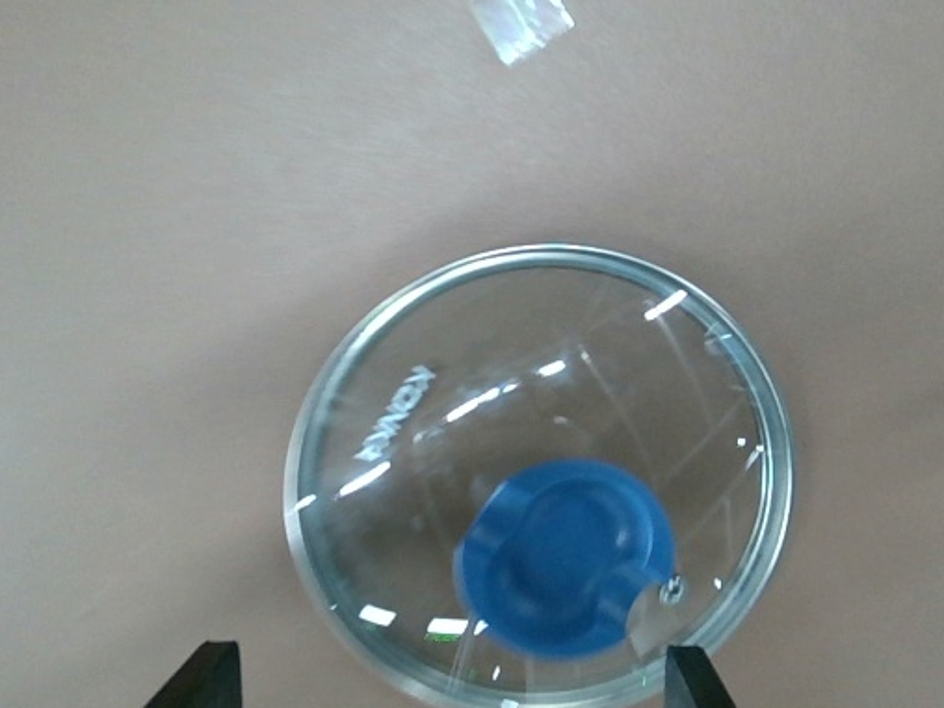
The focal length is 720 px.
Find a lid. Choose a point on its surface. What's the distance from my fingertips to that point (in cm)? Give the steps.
Where the fingertips would meet: at (456, 659), depth ≈ 16.4 cm
Lid: at (465, 550), depth ≈ 20.7 cm
Forward = object depth - fingertip depth = 20.7 - 16.4 = 4.3 cm
Right of the fingertips ≈ 0.0 cm
Down from the fingertips ≈ -1.5 cm
Total distance = √(forward² + right² + down²) = √(4.3² + 0.0² + (-1.5)²) = 4.6 cm
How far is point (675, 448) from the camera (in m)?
0.25
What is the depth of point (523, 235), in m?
0.23
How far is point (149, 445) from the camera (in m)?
0.24
